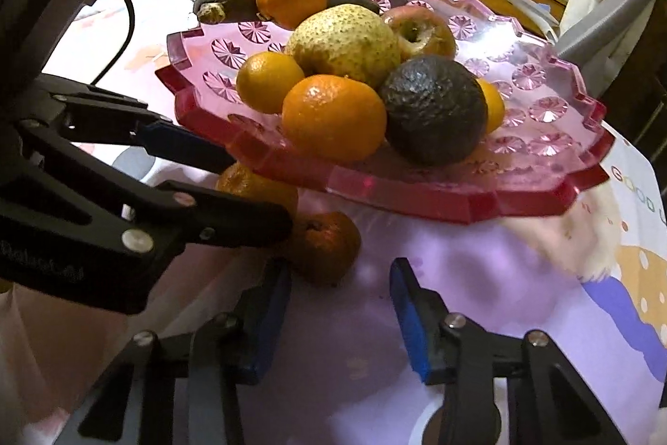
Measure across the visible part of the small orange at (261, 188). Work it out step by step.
Actual span ≈ 3.7 cm
Edge pixels: (221, 174), (298, 202)
Span in pixels = √((298 - 221)² + (202 - 174)²) = 82 px
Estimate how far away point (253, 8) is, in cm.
15.1
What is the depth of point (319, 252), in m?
0.110
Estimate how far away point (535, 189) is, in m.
0.077
